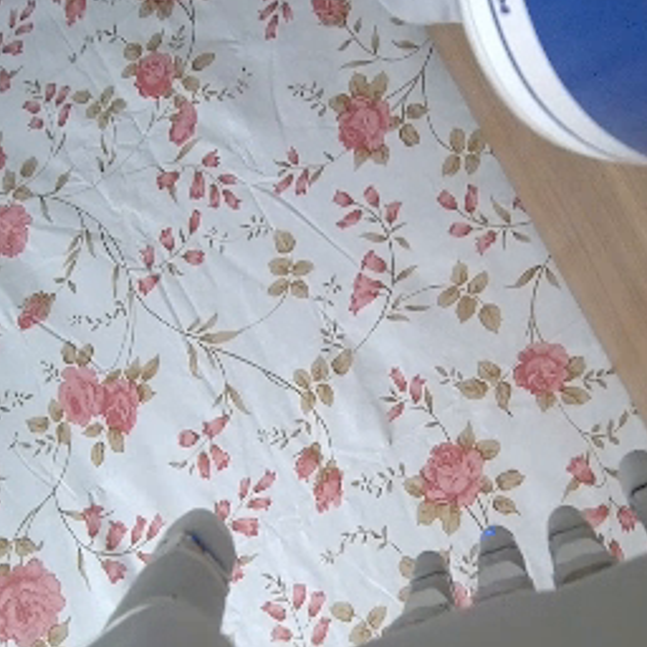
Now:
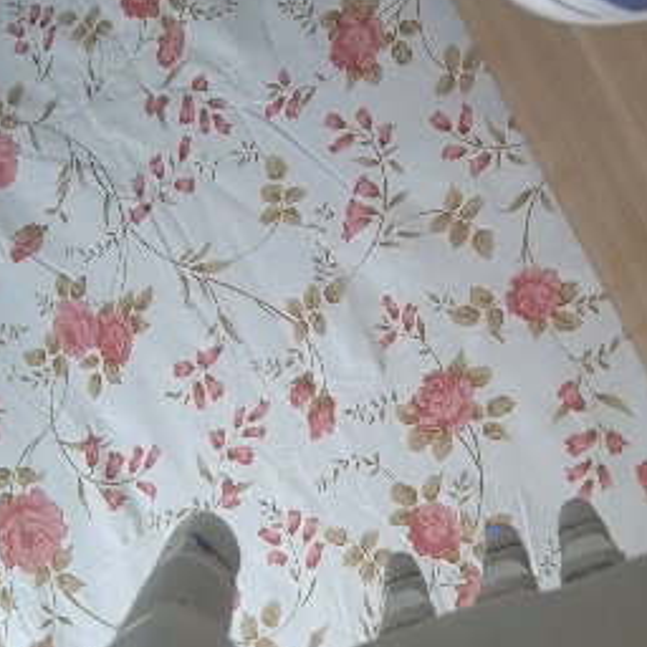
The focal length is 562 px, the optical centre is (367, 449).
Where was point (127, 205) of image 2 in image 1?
[136, 276]
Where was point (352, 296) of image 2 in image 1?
[360, 368]
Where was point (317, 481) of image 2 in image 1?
[323, 554]
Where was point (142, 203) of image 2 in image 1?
[151, 274]
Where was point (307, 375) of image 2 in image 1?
[313, 446]
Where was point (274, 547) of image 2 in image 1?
[278, 622]
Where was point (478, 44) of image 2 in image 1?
[484, 128]
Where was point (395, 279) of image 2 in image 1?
[403, 351]
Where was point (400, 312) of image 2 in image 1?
[408, 384]
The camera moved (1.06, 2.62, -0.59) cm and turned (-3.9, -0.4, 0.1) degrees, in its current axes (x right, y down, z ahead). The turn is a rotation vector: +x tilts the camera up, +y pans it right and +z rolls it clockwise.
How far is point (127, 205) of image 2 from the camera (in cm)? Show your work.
Match in image 1: (136, 276)
Lens distortion: small, but non-square pixels can throw off triangulation
Estimated depth: about 59.3 cm
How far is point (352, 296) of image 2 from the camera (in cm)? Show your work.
Match in image 1: (360, 368)
Lens distortion: small, but non-square pixels can throw off triangulation
Estimated depth: about 54.0 cm
